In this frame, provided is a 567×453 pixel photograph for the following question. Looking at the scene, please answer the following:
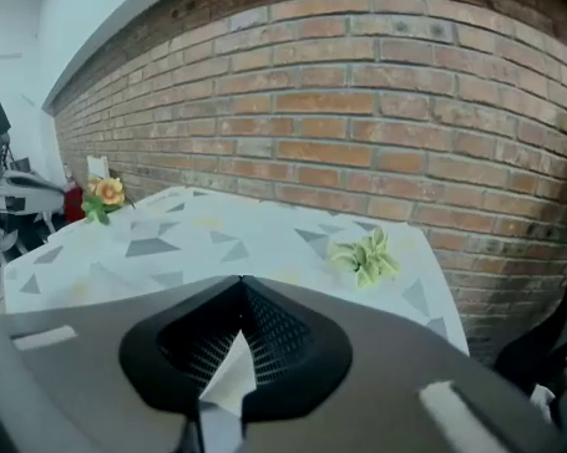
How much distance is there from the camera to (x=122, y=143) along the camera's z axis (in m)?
0.632

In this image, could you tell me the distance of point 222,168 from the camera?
530 millimetres

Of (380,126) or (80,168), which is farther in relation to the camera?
(80,168)

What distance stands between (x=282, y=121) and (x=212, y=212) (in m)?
0.298

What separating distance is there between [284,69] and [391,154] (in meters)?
0.317

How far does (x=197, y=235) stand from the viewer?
380mm

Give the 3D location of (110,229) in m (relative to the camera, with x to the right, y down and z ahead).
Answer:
(-0.419, 0.029, 0.347)

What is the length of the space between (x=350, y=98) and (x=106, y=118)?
3.715 ft

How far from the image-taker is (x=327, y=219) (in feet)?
1.535

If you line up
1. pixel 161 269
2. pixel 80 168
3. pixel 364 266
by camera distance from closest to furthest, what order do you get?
pixel 364 266, pixel 161 269, pixel 80 168

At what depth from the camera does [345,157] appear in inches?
16.40

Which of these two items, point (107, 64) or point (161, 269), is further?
point (107, 64)

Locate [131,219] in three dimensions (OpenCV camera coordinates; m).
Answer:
(-0.398, -0.001, 0.399)

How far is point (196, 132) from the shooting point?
49.4cm

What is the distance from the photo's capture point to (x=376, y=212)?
1.504 feet

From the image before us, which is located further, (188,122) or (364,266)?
(188,122)

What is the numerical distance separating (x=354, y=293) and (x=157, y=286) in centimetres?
29.9

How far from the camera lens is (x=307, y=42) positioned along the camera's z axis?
30.0 cm

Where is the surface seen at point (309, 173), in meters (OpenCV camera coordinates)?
(0.068, -0.131, 0.462)

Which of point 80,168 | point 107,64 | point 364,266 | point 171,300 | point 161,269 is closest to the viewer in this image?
point 171,300

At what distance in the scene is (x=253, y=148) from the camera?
0.470 metres

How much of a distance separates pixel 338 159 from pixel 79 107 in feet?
5.416

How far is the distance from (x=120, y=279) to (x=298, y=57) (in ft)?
1.907
